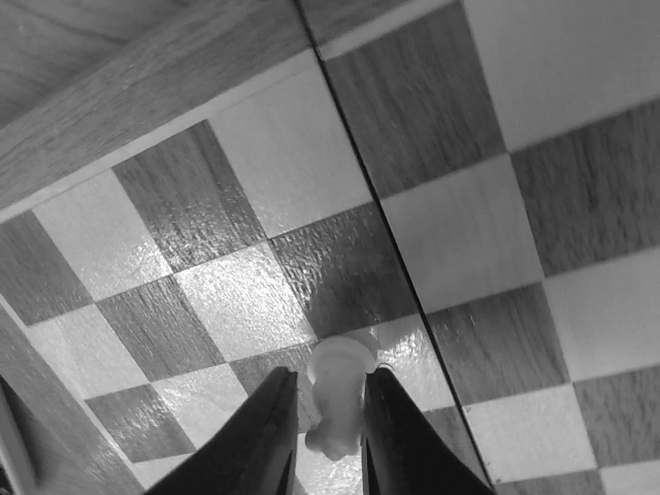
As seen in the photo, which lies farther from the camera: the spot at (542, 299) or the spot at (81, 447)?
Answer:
spot at (81, 447)
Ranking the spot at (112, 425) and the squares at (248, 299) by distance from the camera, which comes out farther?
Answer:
spot at (112, 425)
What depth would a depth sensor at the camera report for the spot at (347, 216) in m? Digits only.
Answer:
0.093
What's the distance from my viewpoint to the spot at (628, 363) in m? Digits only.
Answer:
0.096
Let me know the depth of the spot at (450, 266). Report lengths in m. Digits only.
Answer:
0.093
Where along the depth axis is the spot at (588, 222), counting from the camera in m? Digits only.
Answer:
0.085
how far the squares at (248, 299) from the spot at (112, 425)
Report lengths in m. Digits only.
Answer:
0.079
